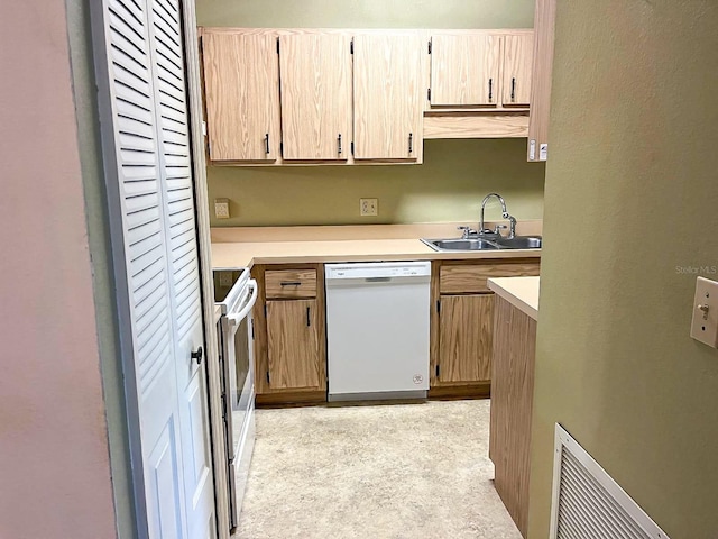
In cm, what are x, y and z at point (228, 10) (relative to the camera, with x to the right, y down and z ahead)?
(-79, -156, 318)

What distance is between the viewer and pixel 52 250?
723 mm

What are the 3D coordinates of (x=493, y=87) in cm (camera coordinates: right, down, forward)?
(78, -106, 306)

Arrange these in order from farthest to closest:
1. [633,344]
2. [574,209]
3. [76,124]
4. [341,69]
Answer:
[341,69] → [574,209] → [633,344] → [76,124]

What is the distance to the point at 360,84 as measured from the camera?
9.80 feet

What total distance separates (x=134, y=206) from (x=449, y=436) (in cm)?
222

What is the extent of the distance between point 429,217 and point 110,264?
9.40ft

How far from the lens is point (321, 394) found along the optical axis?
310 cm

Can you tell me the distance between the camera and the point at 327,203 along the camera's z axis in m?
3.45

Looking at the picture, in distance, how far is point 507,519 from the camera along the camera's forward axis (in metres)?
2.06

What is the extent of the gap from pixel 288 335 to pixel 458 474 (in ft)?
3.80

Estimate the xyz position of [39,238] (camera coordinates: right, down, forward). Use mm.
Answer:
(-435, -42, 719)

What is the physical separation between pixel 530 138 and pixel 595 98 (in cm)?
170

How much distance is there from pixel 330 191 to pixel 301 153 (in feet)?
1.46

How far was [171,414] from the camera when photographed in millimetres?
1121

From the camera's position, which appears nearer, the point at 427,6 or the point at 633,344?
the point at 633,344

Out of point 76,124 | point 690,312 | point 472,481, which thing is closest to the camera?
point 76,124

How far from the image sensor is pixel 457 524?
6.67 ft

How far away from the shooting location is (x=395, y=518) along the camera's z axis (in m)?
2.08

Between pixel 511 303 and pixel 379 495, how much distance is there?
0.99m

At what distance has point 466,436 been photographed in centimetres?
271

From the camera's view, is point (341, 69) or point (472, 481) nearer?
point (472, 481)

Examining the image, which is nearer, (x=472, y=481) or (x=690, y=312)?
(x=690, y=312)
